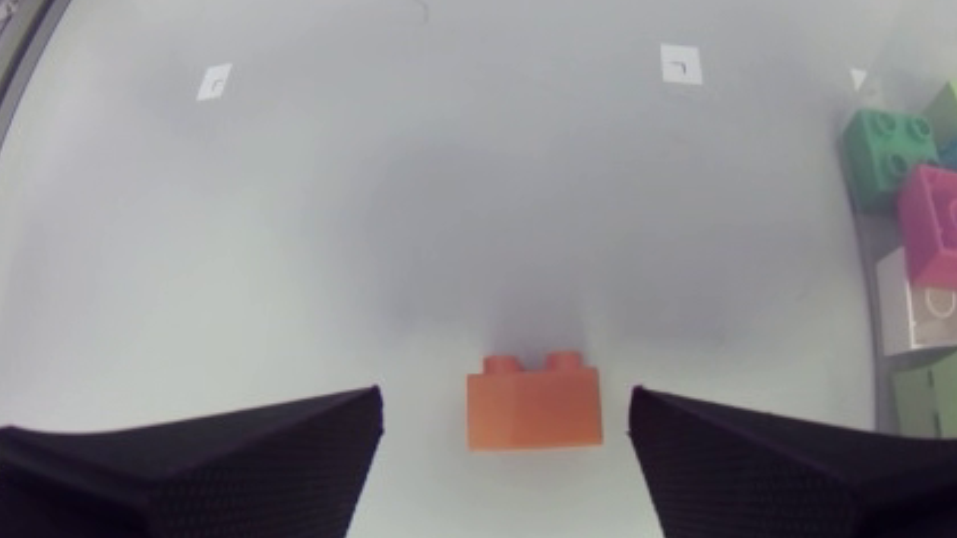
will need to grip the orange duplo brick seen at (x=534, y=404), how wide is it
Just about 1.9 centimeters.
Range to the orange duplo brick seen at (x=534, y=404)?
11.8 centimeters from the camera.
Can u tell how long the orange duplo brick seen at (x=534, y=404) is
About 3.0 centimeters, I think.
